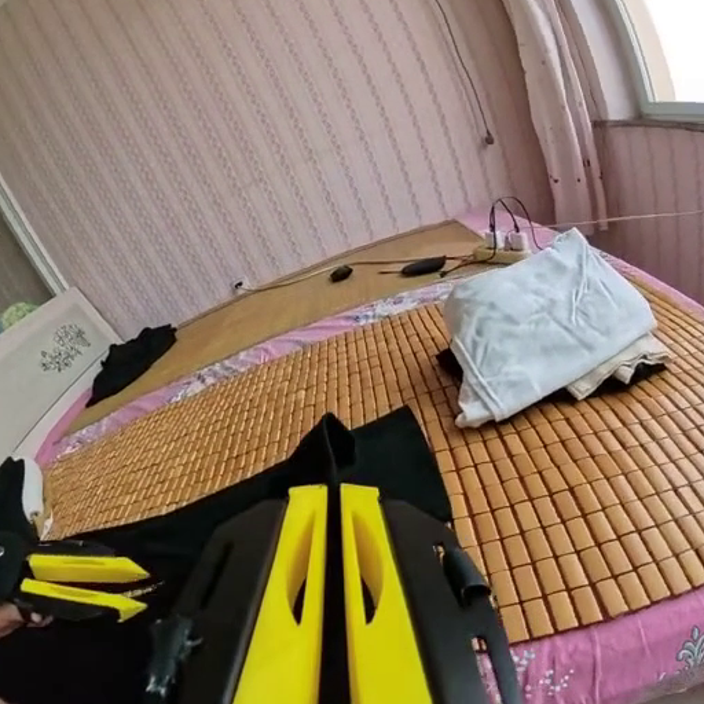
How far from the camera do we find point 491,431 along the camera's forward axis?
514mm

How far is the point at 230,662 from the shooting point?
0.165 ft

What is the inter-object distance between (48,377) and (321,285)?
135.1 cm

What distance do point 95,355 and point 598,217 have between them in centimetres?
257.4

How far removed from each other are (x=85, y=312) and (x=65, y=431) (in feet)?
2.733

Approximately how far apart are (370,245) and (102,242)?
1.434 meters

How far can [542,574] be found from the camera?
30.4 centimetres

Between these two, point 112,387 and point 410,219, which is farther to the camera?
point 410,219

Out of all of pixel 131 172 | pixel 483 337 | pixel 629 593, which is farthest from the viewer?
pixel 131 172

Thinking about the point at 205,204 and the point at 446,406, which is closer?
the point at 446,406

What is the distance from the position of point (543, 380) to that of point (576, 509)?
0.200 metres

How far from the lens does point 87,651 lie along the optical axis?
14.30 inches

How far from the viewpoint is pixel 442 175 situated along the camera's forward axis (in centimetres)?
186.9

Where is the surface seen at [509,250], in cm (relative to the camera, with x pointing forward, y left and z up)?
(110.4, -44.8, 31.5)

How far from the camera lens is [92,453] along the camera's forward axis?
104.1 centimetres

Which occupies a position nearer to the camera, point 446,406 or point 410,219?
point 446,406

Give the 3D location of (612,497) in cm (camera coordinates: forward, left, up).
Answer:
(35.2, -29.1, -13.5)

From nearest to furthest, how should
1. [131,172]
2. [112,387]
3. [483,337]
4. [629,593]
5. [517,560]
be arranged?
[629,593]
[517,560]
[483,337]
[112,387]
[131,172]

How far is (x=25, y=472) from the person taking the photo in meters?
0.807

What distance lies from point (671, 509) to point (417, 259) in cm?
123.1

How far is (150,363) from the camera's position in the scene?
5.408ft

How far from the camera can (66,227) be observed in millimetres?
1861

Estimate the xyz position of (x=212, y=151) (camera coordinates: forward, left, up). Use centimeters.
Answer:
(179.8, 64.6, 102.7)
